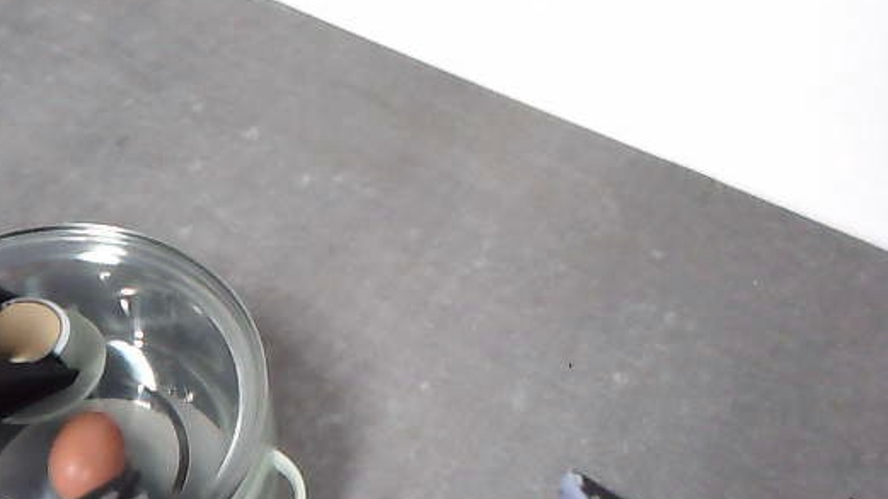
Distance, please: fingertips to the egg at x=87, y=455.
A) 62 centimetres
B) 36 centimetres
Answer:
B
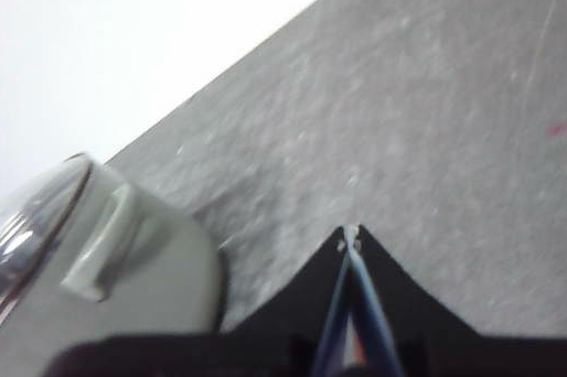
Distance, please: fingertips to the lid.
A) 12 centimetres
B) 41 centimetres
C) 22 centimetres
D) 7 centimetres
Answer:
B
